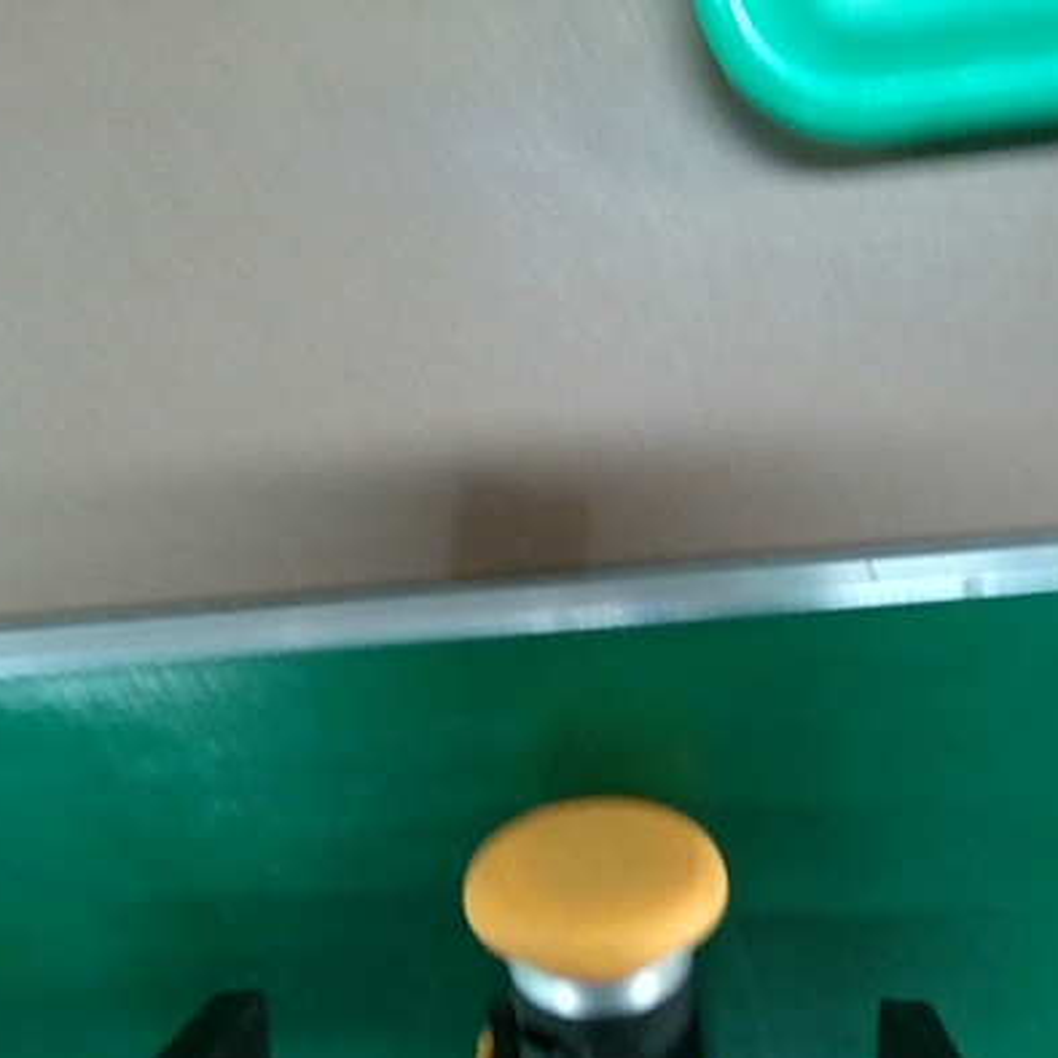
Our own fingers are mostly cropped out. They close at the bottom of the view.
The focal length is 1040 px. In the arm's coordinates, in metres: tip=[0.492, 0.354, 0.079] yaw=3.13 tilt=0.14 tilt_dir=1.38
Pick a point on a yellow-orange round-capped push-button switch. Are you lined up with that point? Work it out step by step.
Yellow-orange round-capped push-button switch: pixel (592, 1011)
Going straight down, the gripper lands at: (587, 992)
Error right in the picture: about 0.001 m
Error up in the picture: about -0.004 m
Picture right, in the arm's axes = (cos(yaw), sin(yaw)) = (cos(3.13), sin(3.13)) = (-1.000, 0.012)
Picture up, in the arm's axes = (-sin(yaw), cos(yaw)) = (-0.012, -1.000)
Move = error right * picture right + error up * picture up = 0.001 * (-1.000, 0.012) + (-0.004) * (-0.012, -1.000) = (-0.001, 0.004) m
New position = tip + move = (0.492, 0.354) + (-0.001, 0.004) = (0.491, 0.358) m
Length of the move = sqrt((-0.001)^2 + 0.004^2) = 0.004 m
Lined up (within 0.02 m)? 0.004 < 0.02, so yes
